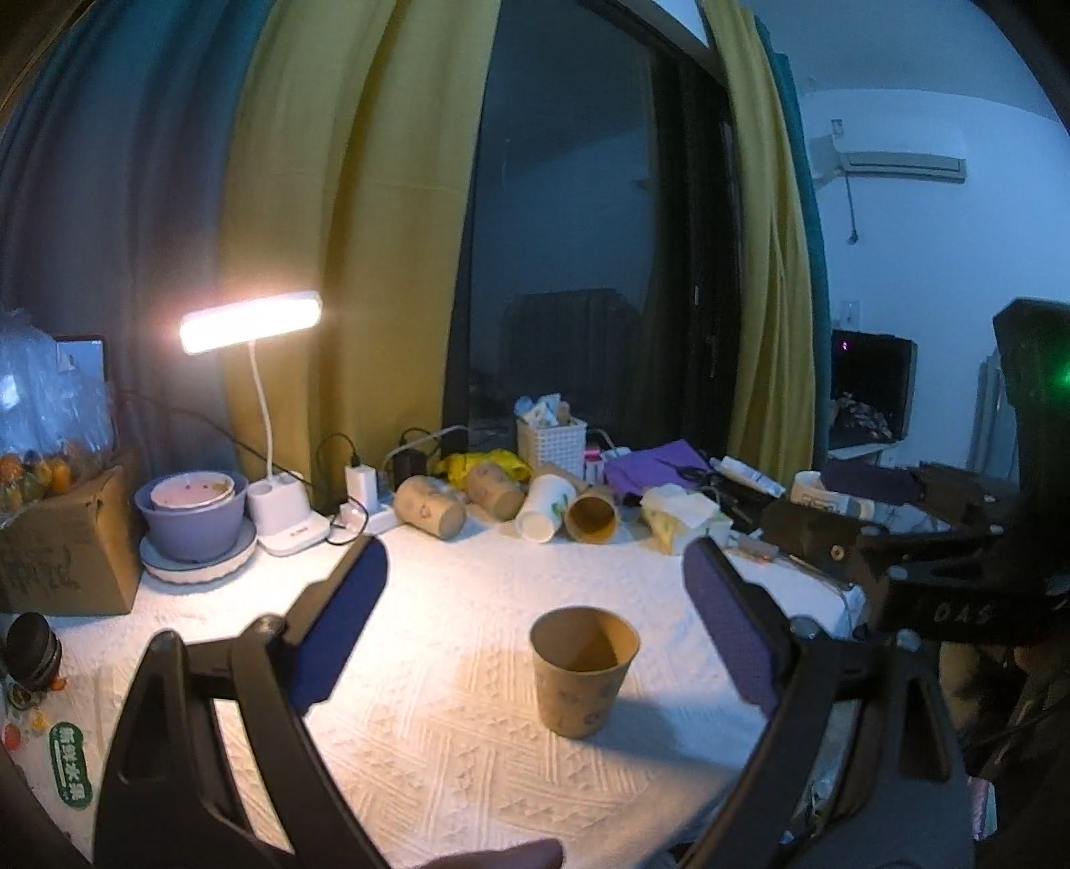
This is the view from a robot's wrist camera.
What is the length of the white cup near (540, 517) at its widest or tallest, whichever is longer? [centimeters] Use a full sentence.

The longest side of the white cup near (540, 517) is approximately 10.0 centimeters.

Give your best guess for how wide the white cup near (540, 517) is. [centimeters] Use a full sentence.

A grasp on the white cup near (540, 517) requires a jaw opening of about 5.5 centimeters.

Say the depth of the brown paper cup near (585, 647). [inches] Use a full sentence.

From the viewpoint of this photo, the brown paper cup near (585, 647) is 10.9 inches away.

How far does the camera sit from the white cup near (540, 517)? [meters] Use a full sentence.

Measured from the camera, the white cup near (540, 517) is 0.519 meters away.

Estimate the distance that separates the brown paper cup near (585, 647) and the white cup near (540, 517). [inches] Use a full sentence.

The direct distance between the brown paper cup near (585, 647) and the white cup near (540, 517) works out to 9.8 inches.

